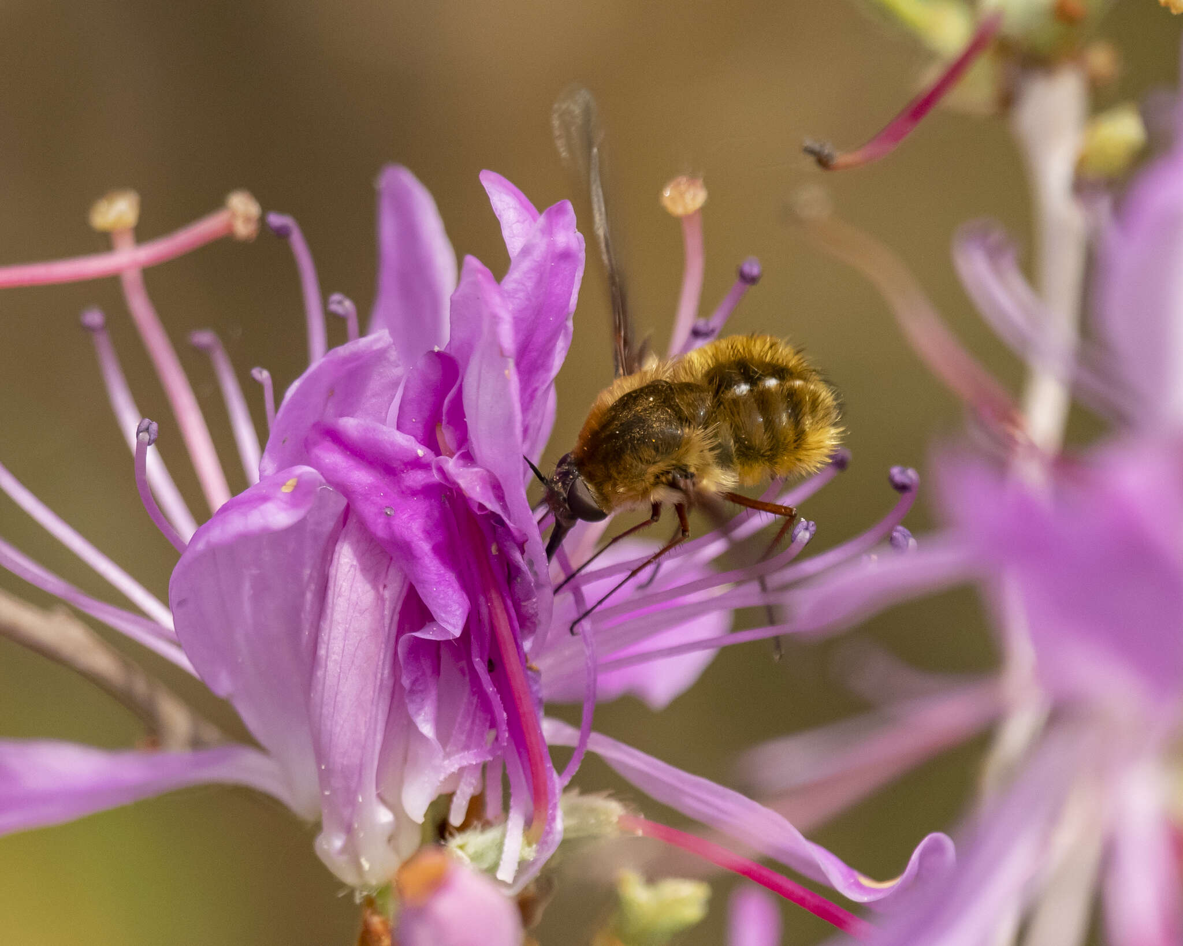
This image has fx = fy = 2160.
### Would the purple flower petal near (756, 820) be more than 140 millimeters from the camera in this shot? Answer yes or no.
no

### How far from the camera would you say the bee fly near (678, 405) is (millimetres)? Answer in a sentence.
It's about 72 millimeters away.

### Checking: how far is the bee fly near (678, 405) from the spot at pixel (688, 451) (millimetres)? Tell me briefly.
About 2 millimeters, straight-line.

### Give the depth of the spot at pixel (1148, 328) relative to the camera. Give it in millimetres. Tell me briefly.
About 71 millimeters.

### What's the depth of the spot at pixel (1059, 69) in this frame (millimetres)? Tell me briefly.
Approximately 85 millimeters.

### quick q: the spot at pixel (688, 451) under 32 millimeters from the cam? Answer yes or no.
no

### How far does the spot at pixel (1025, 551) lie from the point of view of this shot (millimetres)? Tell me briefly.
Close to 55 millimeters.

